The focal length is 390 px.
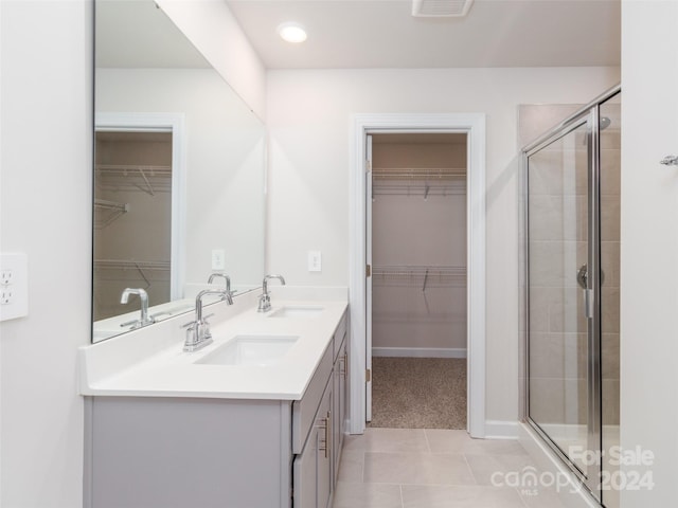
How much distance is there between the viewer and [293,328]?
1.68m

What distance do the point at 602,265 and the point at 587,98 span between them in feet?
4.34

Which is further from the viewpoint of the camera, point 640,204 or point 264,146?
point 264,146

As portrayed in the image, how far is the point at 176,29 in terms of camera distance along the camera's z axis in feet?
4.72

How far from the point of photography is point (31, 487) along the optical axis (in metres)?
0.85

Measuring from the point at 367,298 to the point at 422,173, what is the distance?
2102 millimetres

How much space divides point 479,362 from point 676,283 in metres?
1.58

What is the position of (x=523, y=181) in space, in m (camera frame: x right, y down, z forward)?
(1.17, -0.46, 2.44)

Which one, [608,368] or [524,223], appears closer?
[608,368]

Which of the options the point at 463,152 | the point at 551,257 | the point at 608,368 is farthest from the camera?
the point at 463,152

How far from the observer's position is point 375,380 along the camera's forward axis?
355 centimetres

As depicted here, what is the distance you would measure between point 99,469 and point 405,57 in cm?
248

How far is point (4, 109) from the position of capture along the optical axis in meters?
0.78

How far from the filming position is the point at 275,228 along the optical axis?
257cm

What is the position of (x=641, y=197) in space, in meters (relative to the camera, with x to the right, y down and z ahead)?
(0.91, -0.17, 1.16)

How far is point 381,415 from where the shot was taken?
9.17ft

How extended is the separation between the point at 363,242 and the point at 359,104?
914 mm

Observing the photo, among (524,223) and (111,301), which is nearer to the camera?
(111,301)

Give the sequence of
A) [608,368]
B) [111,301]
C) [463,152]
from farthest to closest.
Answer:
[463,152] > [608,368] > [111,301]

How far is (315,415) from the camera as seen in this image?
3.99 ft

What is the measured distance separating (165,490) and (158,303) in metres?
0.60

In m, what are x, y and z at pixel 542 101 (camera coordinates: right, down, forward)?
(1.32, -0.99, 2.50)

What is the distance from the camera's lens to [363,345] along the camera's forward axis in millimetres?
2564
